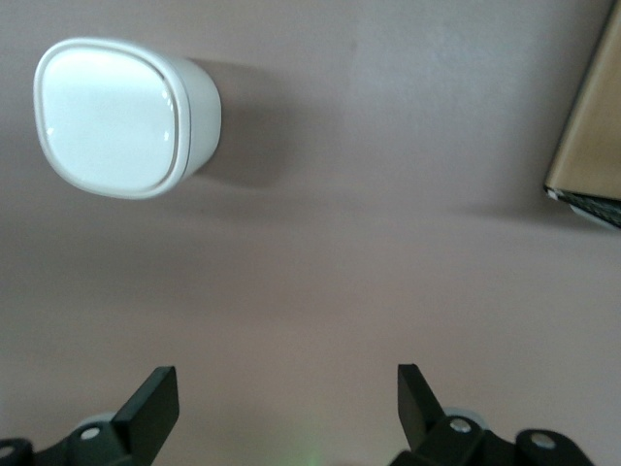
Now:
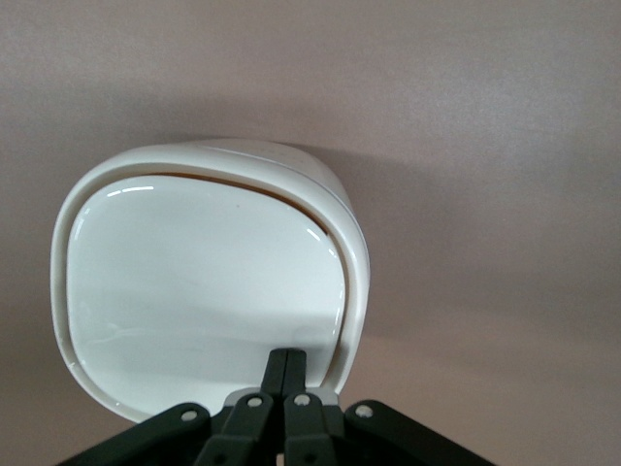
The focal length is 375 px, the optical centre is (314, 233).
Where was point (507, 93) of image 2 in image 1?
[309, 14]
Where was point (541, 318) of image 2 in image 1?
[357, 167]
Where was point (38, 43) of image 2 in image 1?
out of view
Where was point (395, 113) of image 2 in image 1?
[243, 30]
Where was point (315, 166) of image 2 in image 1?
[189, 62]
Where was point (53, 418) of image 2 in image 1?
[53, 261]
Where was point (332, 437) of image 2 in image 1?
on the gripper
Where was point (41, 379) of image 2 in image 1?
[42, 231]
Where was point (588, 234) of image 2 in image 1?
[375, 106]
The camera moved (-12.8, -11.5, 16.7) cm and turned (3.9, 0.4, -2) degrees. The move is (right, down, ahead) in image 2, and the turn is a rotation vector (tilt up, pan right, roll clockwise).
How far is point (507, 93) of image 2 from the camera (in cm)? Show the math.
Same point in image 1: (309, 14)
Lens distortion: small
Corrected for the turn = (309, 14) rotated by (-3.9, -0.4, 2) degrees = (314, 47)
Disparity in x = 314 - 507 = -193 px
Pixels from centre = 314 - 314 = 0 px
Depth = (focal length * move right - pixels from centre * move ahead) / disparity = (375 * (-12.8) - 0 * 16.7) / (-193) = (-4800 - 0) / (-193) = -4800 / (-193) = 24.9 cm
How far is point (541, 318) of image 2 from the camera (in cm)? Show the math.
Same point in image 1: (357, 167)
Lens distortion: small
Corrected for the turn = (357, 167) rotated by (-3.9, -0.4, 2) degrees = (356, 195)
Disparity in x = 356 - 541 = -185 px
Pixels from centre = 356 - 314 = 42 px
Depth = (focal length * move right - pixels from centre * move ahead) / disparity = (375 * (-12.8) - 42 * 16.7) / (-185) = (-4800 - 701.4) / (-185) = -5501.4 / (-185) = 29.7 cm
